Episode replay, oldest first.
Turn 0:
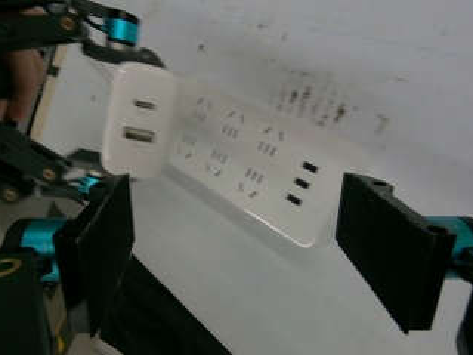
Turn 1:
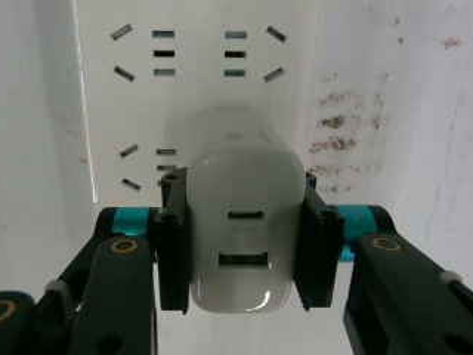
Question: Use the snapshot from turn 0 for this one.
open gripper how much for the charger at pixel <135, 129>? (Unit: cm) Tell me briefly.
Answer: 2.7 centimetres wide.

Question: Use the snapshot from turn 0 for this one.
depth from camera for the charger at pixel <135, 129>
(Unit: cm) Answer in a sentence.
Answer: The depth is 13.5 centimetres.

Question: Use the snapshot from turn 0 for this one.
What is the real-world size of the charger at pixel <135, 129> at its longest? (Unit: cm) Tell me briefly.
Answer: About 4.7 centimetres.

